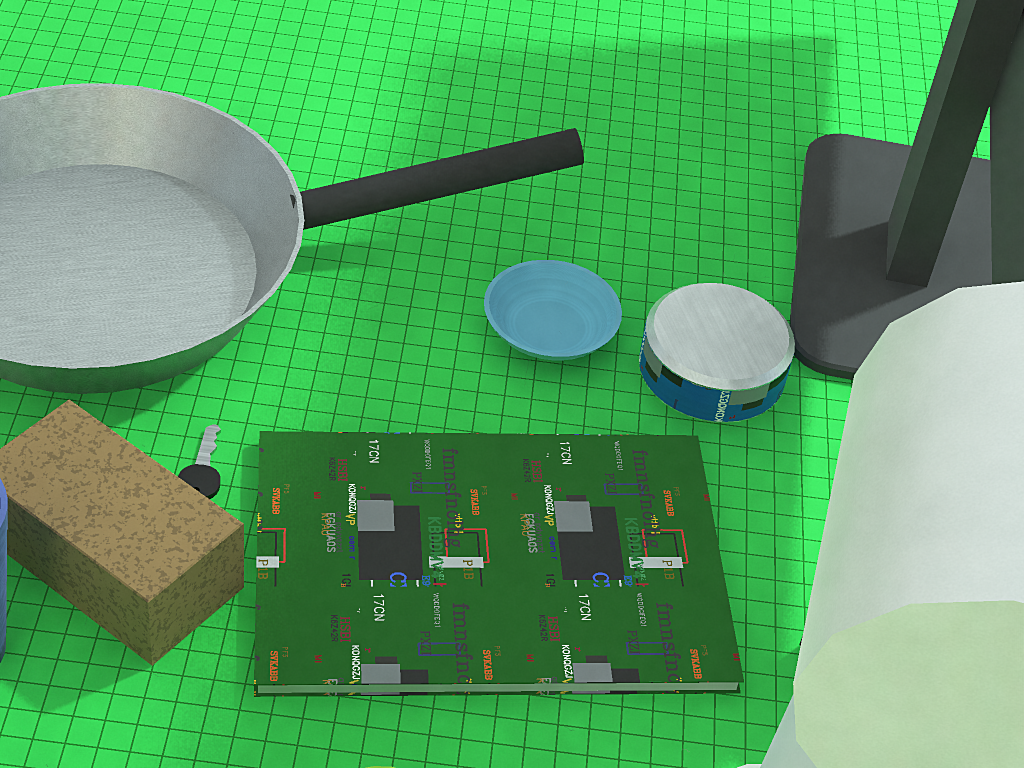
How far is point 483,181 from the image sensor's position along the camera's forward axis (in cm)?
112.5

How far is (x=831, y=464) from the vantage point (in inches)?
42.10

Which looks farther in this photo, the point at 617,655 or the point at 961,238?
the point at 961,238

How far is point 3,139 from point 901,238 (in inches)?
21.18

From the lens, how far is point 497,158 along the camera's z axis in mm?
1122

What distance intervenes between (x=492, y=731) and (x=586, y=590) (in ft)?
0.307

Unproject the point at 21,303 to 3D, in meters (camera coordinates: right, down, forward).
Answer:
(-0.277, -0.046, 1.089)

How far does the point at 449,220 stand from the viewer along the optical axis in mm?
1179

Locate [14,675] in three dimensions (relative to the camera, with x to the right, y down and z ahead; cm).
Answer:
(-23.8, 14.0, 92.3)

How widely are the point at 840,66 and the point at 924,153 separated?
24.1cm

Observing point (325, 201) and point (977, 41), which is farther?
point (325, 201)

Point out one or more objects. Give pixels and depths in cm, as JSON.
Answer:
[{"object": "key", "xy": [202, 466], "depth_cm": 102.0}, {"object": "bowl", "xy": [552, 309], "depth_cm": 112.8}]

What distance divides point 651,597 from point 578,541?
0.163 feet

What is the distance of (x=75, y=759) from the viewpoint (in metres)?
0.895

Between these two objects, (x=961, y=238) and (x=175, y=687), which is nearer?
(x=175, y=687)

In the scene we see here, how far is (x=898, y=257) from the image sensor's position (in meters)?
1.151

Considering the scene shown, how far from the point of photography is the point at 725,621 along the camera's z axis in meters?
0.974

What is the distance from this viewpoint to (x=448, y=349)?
1.103 metres
